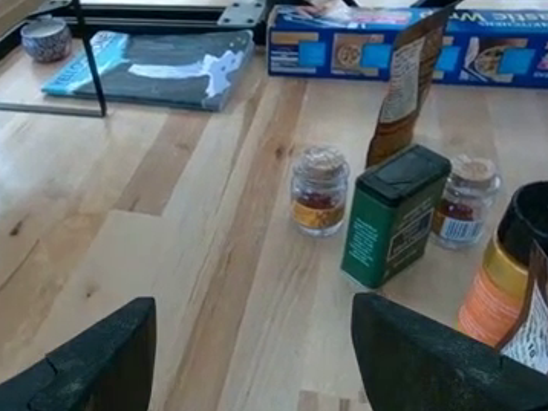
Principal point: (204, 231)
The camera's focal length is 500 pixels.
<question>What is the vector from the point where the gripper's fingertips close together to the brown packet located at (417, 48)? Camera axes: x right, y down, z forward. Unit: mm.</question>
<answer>[151, -157, 263]</answer>
